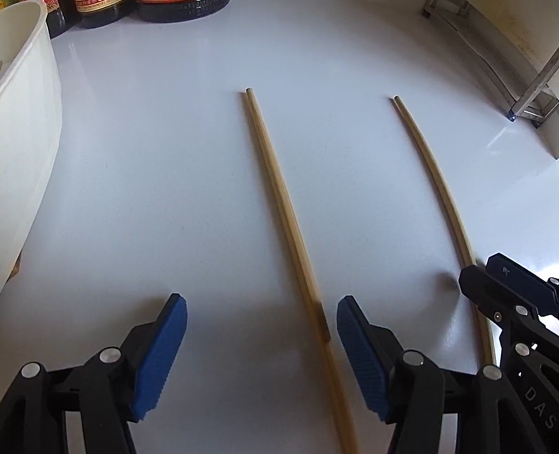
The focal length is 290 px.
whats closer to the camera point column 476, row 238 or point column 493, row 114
Point column 476, row 238.
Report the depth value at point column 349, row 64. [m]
0.209 meters.
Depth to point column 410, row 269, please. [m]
0.144 meters.
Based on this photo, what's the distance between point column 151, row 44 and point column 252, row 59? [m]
0.092 meters.
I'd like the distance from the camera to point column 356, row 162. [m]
0.166 meters.
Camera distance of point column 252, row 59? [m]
0.194 meters.
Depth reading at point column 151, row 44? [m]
0.194 meters.
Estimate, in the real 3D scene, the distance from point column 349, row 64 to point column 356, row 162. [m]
0.106 meters.
